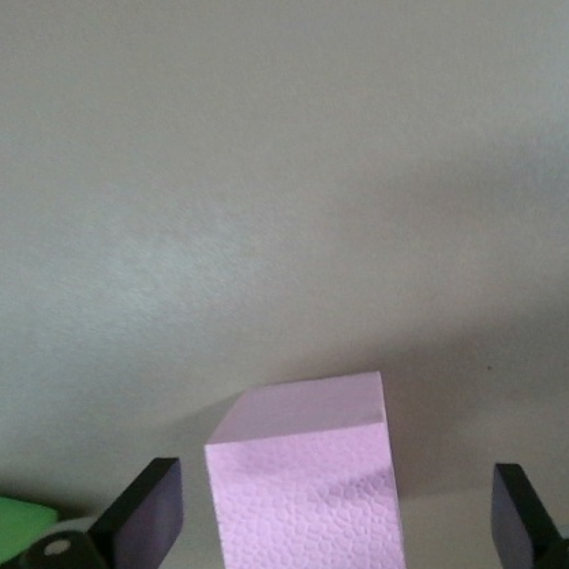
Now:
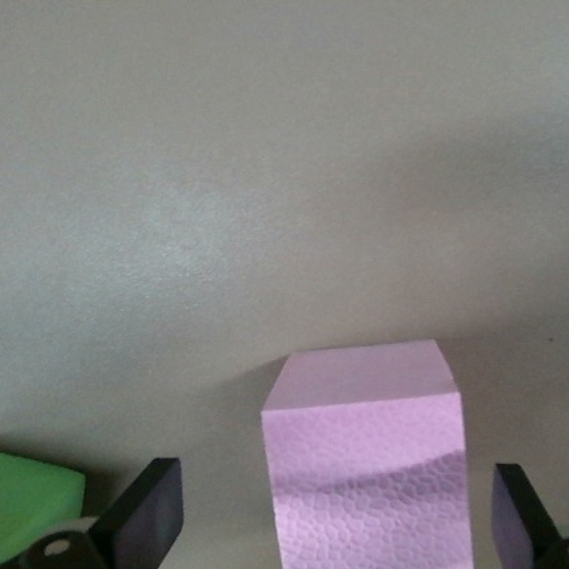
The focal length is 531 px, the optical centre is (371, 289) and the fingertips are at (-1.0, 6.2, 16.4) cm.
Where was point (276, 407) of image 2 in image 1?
[220, 440]
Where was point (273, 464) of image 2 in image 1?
[217, 494]
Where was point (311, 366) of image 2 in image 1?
[261, 401]
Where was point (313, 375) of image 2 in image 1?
[260, 410]
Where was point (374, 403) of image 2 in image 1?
[308, 434]
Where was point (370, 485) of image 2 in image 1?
[307, 511]
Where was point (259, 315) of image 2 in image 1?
[217, 355]
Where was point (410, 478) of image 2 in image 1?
[343, 503]
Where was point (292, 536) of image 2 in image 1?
[238, 562]
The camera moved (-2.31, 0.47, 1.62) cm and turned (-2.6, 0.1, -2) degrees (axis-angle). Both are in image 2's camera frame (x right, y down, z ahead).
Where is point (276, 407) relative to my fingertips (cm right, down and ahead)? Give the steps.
Same point in image 1: (220, 440)
Lens distortion: small
Without the rotation = (220, 440) rotated by (2.6, -0.1, 2) degrees = (216, 409)
Parallax in x = 216 − 276 = -60 px
Pixels from centre = 216 − 371 = -155 px
Depth = (focal length × move right − pixels from centre × move ahead) / parallax = (531 × (-2.31) − (-155) × 1.62) / (-60) = (-1226.61 − (-251.1)) / (-60) = -975.51 / (-60) = 16.3 cm
Right of the camera = (x − centre x) × depth / focal length = (276 − 371) × 16.3 / 531 = -2.9 cm
Down from the camera = (y − centre y) × depth / focal length = (407 − 289) × 16.3 / 531 = 3.6 cm
From the fingertips = (right, down, depth) − fingertips = (-2.9, 3.6, 16.3) − (-1.0, 6.2, 16.4) = (-1.9, -2.6, -0.1) cm
Would closing now pinch that exact spot? no
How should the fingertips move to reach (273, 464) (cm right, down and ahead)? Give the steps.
Same point in image 1: (217, 494)
Lens distortion: small
Without the rotation = (217, 494) rotated by (2.6, -0.1, 2) degrees = (212, 461)
Parallax in x = 212 − 273 = -61 px
Pixels from centre = 212 − 371 = -159 px
Depth = (focal length × move right − pixels from centre × move ahead) / parallax = (531 × (-2.31) − (-159) × 1.62) / (-61) = (-1226.61 − (-257.58)) / (-61) = -969.03 / (-61) = 15.9 cm
Right of the camera = (x − centre x) × depth / focal length = (273 − 371) × 15.9 / 531 = -2.9 cm
Down from the camera = (y − centre y) × depth / focal length = (464 − 289) × 15.9 / 531 = 5.2 cm
From the fingertips = (right, down, depth) − fingertips = (-2.9, 5.2, 15.9) − (-1.0, 6.2, 16.4) = (-1.9, -1.0, -0.5) cm
Would closing now pinch that exact spot? maybe
